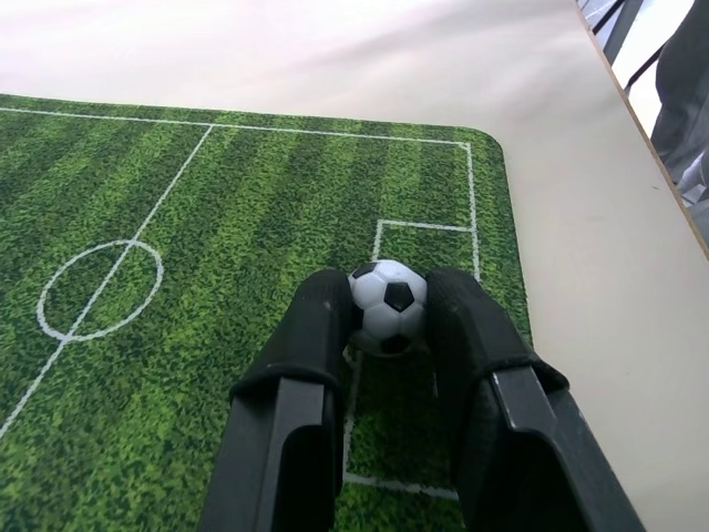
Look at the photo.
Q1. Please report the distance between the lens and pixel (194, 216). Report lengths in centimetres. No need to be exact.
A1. Approximately 15 centimetres.

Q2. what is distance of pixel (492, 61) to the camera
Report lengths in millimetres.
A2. Its depth is about 224 millimetres.

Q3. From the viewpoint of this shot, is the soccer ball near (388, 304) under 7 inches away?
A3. Yes

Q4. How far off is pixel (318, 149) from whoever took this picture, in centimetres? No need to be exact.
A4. Depth: 17 centimetres.

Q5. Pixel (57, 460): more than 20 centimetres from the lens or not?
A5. No

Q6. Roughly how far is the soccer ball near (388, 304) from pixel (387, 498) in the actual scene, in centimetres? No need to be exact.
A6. Looks like 4 centimetres.

